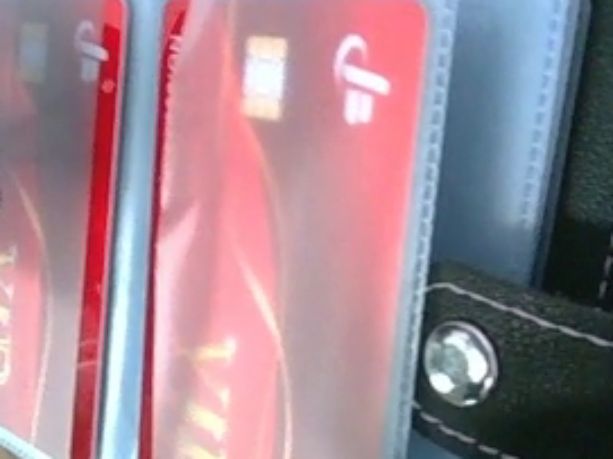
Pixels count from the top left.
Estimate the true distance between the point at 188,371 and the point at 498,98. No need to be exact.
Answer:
about 6 centimeters
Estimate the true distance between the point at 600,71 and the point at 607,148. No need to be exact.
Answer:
about 1 centimeter
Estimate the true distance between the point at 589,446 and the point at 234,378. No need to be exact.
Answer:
about 5 centimeters
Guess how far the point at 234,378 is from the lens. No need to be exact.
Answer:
about 13 centimeters
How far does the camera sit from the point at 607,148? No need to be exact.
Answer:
about 10 centimeters
